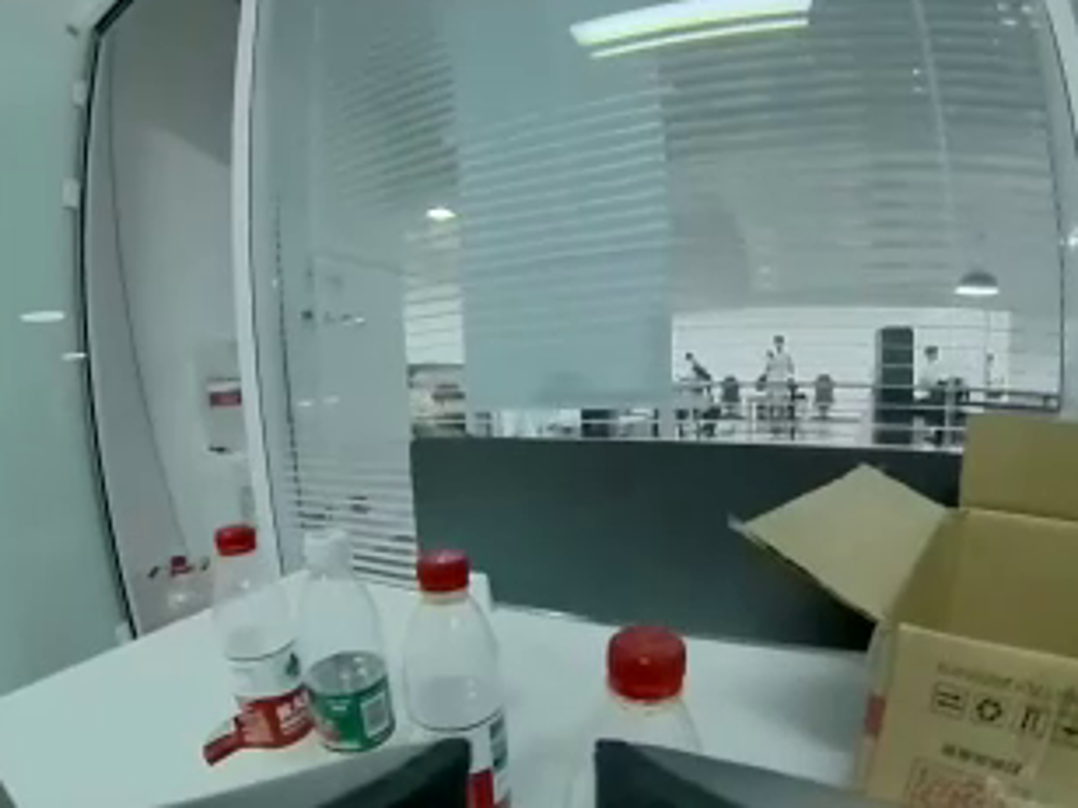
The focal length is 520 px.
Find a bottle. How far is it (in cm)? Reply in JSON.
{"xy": [456, 697], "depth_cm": 30.3}
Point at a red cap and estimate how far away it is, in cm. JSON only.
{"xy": [642, 652], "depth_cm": 19.8}
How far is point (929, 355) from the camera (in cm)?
51.3
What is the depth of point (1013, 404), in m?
0.475
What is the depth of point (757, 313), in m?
0.598
